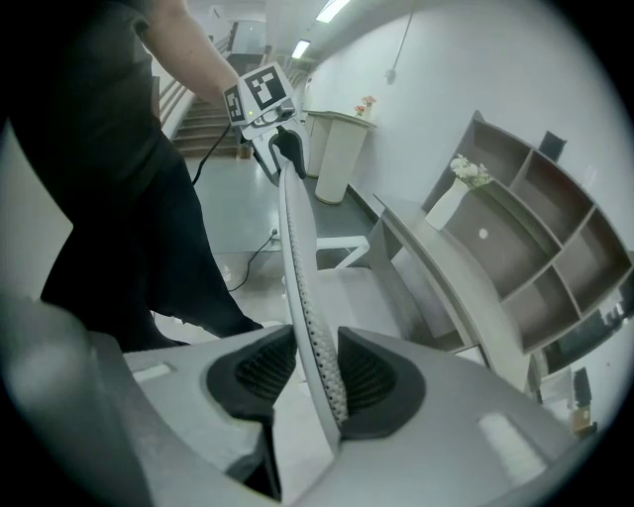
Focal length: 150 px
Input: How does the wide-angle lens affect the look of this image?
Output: Curved fisheye distortion with dark corners.
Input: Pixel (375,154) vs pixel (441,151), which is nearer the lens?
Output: It looks like pixel (441,151) is nearer.
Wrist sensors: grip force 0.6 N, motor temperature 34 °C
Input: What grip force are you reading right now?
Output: My grip force reading is 0.6 N.
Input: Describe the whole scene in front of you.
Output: Your gripper is holding the edge of a light-coloured chair in an indoor space with pale walls. A person in dark clothes stands on the left, and another gripper with square black-and-white markers is holding the chair farther along. Behind them are a staircase, a desk with shelves and a vase of white flowers, and a counter with more flowers on it.
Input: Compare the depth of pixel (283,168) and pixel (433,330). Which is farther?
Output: My answer is pixel (433,330).
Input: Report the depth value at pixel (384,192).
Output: Somewhere near 119.5 centimeters.
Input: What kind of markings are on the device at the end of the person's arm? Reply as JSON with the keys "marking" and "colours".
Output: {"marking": "square fiducial tags", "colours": ["black", "white"]}
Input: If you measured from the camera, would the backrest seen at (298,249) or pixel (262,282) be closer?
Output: The backrest seen at (298,249) is closer to the camera.
